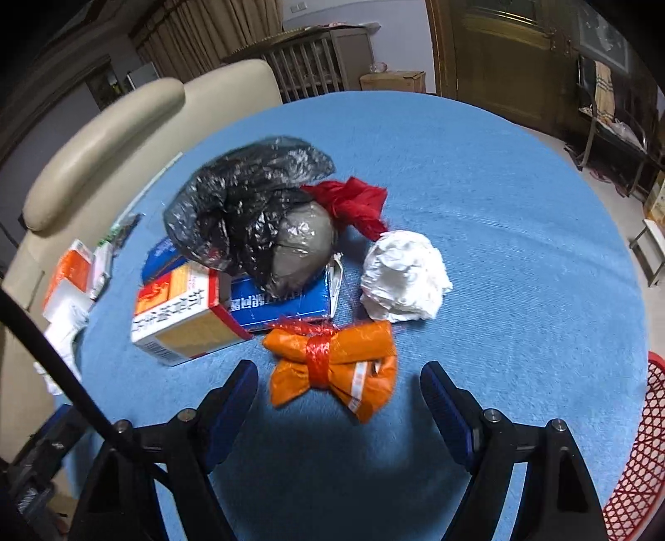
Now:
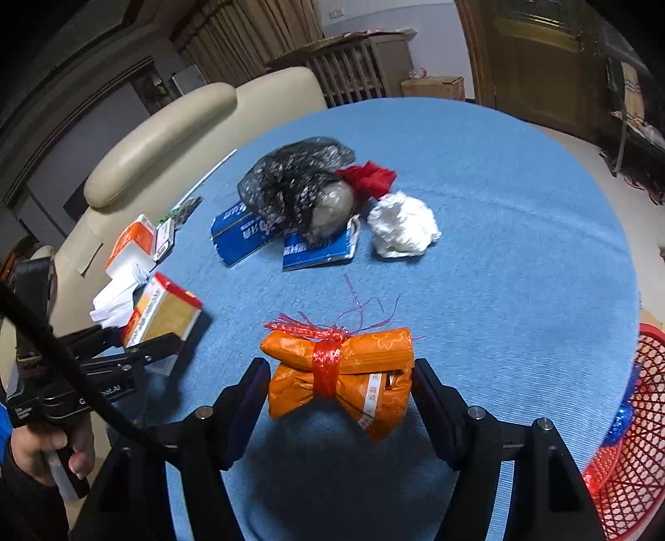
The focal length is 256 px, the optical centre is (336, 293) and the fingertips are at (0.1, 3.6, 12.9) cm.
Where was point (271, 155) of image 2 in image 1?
[209, 165]
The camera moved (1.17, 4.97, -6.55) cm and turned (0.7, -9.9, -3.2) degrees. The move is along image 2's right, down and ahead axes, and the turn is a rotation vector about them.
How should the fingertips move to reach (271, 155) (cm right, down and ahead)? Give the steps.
Match in image 1: (209, 165)
Lens distortion: too large to triangulate
Depth by eye ≈ 21.6 cm
Right of the camera ≈ -6.3 cm
Down from the camera ≈ -13.3 cm
Offset = (right, down, depth) − fingertips = (-6.3, -13.3, 21.6) − (0.1, 3.6, 12.9) = (-6.4, -16.9, 8.7) cm
Between the fingers? no
